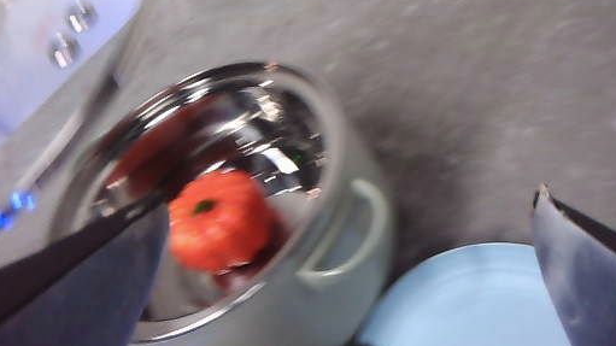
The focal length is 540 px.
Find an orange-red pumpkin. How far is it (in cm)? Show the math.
Position in the image: (218, 220)
Endpoints: (172, 254), (263, 195)
Size in pixels = √((263 - 172)² + (254 - 195)²) = 108 px
Physical size ≈ 7.8 cm
Depth = focal length × physical size / size in pixels = 540 × 7.8 / 108 = 39.0 cm
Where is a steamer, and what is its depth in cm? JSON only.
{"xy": [335, 301], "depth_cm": 35.6}
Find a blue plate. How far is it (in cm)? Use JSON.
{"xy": [474, 326], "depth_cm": 38.7}
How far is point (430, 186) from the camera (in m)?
0.48
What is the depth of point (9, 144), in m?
0.78
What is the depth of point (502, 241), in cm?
42.2
